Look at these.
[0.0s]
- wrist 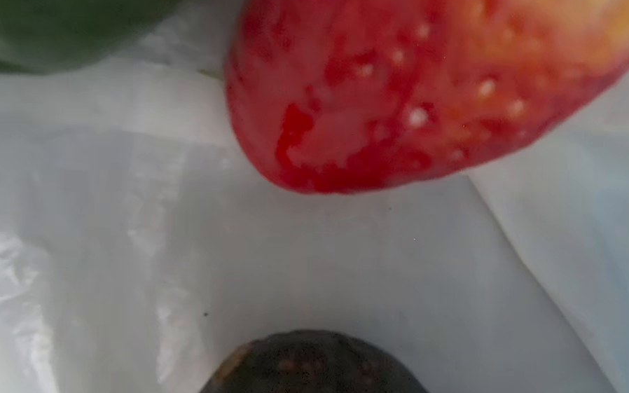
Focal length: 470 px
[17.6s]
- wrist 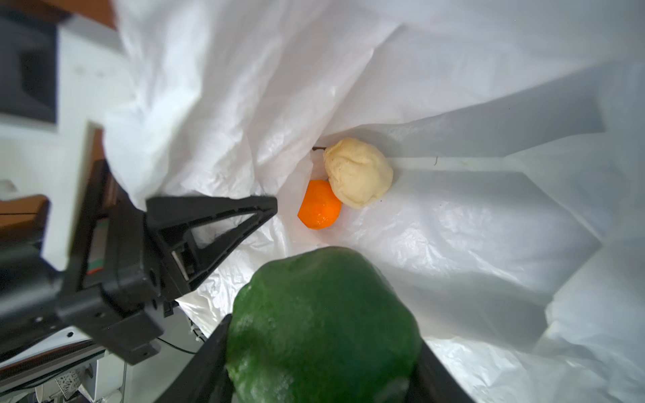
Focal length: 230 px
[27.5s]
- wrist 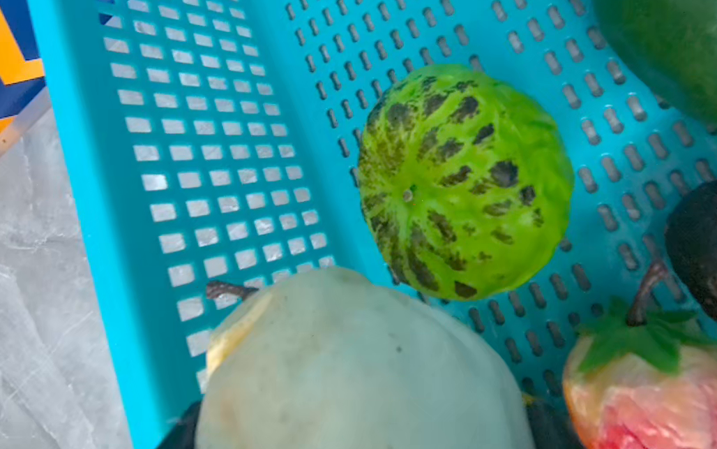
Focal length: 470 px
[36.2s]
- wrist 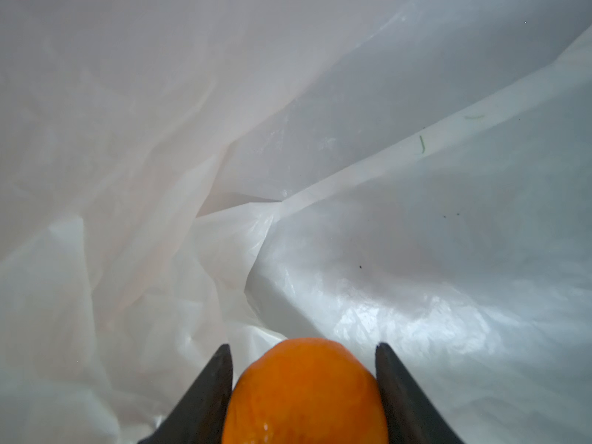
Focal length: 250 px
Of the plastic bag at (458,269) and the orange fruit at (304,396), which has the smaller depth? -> orange fruit
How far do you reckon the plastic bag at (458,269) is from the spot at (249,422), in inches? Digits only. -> 4.7
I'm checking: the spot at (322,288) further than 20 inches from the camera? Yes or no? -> no
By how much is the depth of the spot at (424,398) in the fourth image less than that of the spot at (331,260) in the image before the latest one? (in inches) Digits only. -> 5.7
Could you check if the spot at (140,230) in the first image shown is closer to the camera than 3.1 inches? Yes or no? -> no
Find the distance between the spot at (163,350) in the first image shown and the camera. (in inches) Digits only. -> 4.3
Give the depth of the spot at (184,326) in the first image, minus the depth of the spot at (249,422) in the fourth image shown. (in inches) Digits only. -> 1.5
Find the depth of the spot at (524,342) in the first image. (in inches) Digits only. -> 4.7
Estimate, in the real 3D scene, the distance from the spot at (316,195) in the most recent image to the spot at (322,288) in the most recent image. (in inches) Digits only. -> 2.5
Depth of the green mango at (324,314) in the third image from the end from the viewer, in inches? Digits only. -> 2.7
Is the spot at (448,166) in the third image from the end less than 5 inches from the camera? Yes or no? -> no
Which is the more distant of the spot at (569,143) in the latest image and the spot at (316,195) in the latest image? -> spot at (316,195) in the latest image
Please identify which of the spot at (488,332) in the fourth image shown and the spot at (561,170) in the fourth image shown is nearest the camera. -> spot at (561,170) in the fourth image shown
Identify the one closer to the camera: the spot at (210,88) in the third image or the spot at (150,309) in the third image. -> spot at (150,309) in the third image
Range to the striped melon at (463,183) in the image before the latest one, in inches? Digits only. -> 5.1
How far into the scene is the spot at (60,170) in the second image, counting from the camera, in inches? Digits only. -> 3.1
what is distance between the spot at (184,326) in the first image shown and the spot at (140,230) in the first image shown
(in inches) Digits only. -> 0.9
